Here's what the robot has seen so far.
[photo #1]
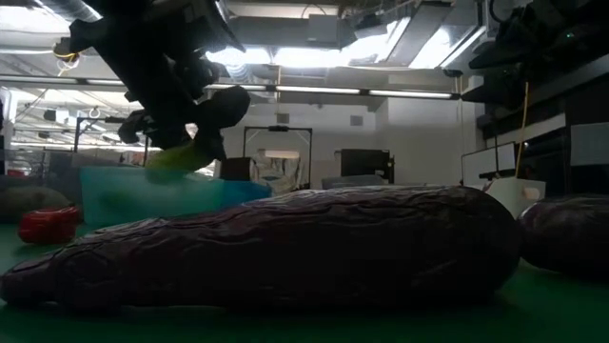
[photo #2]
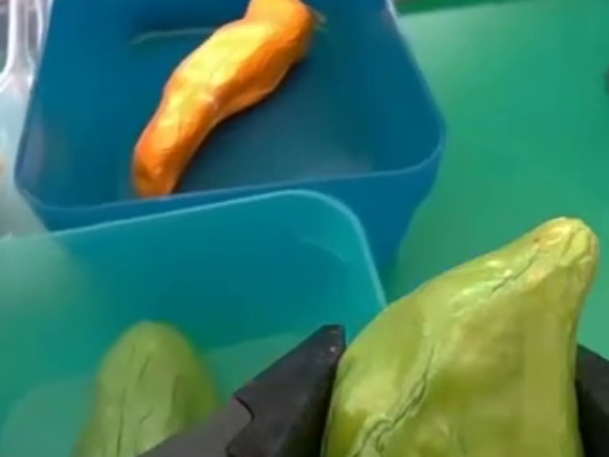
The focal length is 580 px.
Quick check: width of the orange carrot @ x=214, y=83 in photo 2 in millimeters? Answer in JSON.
{"estimate_mm": 33}

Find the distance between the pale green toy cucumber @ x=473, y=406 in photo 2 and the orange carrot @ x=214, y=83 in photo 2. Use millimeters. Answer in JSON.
{"estimate_mm": 225}

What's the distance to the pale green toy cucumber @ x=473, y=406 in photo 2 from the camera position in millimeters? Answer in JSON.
{"estimate_mm": 71}

